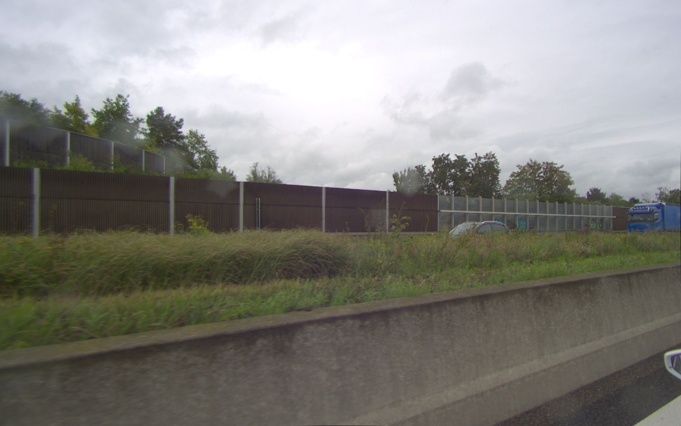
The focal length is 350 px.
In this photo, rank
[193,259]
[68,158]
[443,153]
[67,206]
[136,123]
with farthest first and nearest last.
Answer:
[443,153], [136,123], [68,158], [67,206], [193,259]

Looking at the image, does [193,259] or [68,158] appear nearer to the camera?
[193,259]

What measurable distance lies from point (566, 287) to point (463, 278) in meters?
1.07

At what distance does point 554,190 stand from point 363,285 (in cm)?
6254

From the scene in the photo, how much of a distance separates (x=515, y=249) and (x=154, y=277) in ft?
18.4

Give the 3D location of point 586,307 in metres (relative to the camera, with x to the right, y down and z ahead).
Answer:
(2.45, 0.89, 3.51)

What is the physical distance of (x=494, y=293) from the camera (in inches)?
111

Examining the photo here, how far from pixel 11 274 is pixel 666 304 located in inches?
275

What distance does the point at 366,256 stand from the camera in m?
4.35

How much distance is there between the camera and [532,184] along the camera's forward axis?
57186mm

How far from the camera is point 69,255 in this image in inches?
117

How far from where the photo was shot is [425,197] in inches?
1226

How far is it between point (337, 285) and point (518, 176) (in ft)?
202

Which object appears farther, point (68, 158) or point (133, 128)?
point (133, 128)

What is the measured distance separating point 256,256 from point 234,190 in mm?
19507

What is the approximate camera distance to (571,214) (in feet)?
146

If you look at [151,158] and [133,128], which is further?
[151,158]

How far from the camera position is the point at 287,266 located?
12.1 ft

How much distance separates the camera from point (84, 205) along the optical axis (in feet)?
59.6

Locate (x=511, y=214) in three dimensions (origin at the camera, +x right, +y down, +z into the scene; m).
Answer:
(18.51, -0.07, 38.39)

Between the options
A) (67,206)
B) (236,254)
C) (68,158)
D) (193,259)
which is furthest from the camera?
(68,158)

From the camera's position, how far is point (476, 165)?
2418 inches

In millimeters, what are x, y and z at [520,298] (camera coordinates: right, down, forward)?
(1537, 688, 3017)
